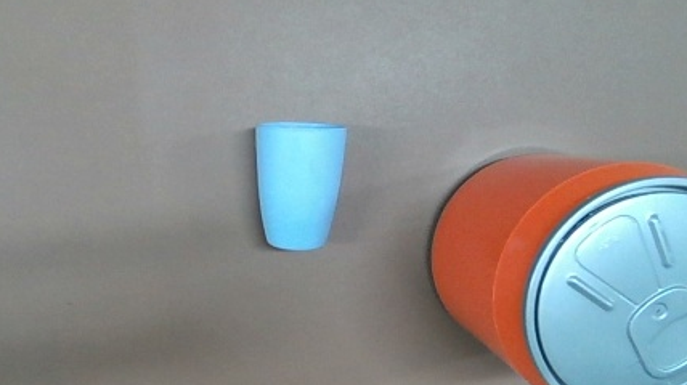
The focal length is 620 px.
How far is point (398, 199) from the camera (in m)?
0.584
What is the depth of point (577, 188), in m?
0.403
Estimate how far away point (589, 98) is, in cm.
56.1
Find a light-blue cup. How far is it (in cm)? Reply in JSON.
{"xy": [297, 151], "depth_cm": 50.4}
